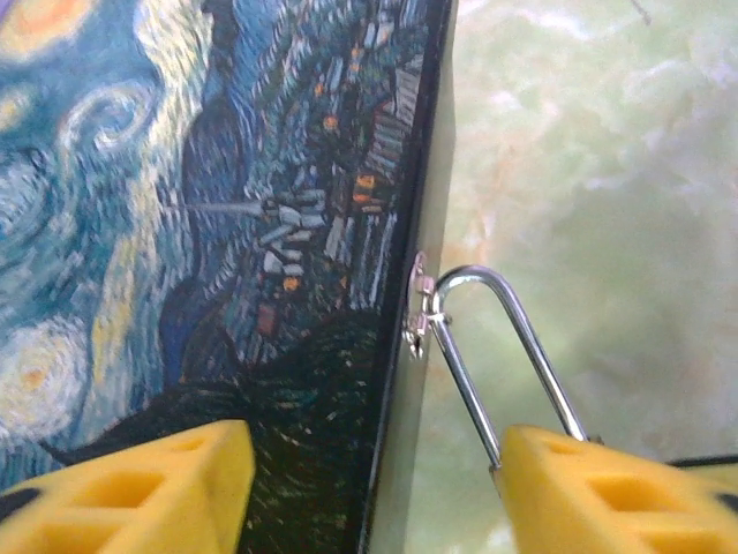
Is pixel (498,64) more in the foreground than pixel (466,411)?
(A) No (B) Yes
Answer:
(A)
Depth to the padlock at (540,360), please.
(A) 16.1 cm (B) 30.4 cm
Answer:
(A)
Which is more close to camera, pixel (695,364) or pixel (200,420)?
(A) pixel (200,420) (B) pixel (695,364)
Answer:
(A)
